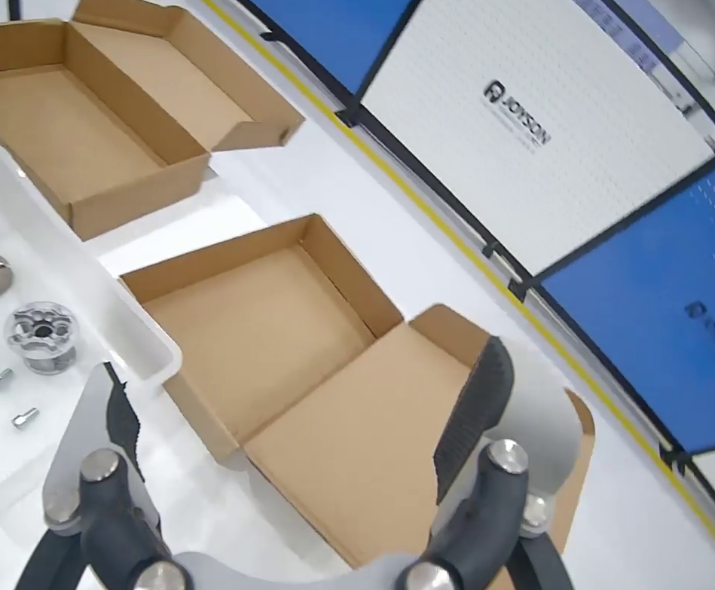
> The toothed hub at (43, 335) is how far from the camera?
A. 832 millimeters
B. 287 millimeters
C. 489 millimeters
B
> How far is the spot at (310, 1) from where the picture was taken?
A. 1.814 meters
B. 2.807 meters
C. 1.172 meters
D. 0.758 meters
A
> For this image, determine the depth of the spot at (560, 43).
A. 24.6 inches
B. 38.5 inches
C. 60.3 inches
C
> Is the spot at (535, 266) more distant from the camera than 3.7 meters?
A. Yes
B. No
B
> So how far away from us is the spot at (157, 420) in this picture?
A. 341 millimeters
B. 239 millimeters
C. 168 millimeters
A
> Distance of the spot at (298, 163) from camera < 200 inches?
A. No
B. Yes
B
